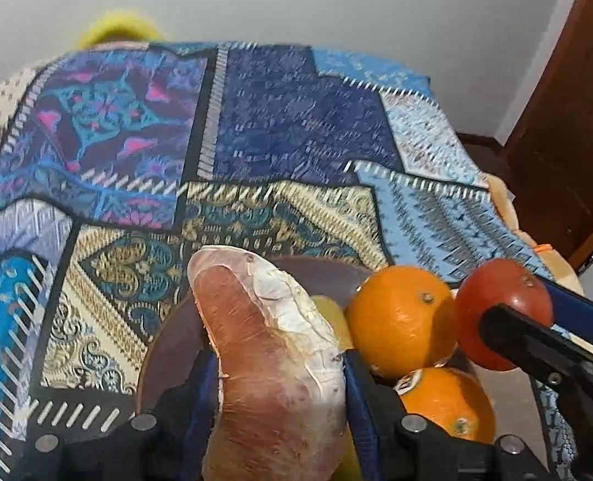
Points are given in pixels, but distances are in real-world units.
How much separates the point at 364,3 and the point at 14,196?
4.227 ft

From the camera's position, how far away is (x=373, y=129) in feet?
1.163

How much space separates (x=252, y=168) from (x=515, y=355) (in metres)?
0.244

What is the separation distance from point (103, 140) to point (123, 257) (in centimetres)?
12.6

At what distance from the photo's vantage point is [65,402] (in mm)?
129

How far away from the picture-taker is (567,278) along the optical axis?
0.917 feet

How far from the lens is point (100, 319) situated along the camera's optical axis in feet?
0.548

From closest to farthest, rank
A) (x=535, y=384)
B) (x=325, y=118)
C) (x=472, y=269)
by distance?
1. (x=535, y=384)
2. (x=472, y=269)
3. (x=325, y=118)

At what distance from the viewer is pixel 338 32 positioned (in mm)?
1103

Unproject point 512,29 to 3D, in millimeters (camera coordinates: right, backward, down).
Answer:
(1122, -1235, -1128)

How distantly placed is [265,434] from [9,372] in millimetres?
148

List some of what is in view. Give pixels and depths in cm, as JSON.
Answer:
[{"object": "large pink pomelo wedge", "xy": [276, 386], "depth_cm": 9.8}, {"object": "patchwork quilt", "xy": [6, 335], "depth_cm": 12.9}, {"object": "brown plate", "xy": [165, 356], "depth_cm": 14.9}, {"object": "tomato", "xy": [489, 284], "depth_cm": 12.2}]

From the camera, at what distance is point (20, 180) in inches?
7.54

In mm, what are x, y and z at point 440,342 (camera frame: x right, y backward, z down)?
(74, -157, 50)

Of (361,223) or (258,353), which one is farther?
(361,223)

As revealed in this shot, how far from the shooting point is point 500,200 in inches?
14.78

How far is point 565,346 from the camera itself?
8.5 cm

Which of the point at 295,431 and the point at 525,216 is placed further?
the point at 525,216
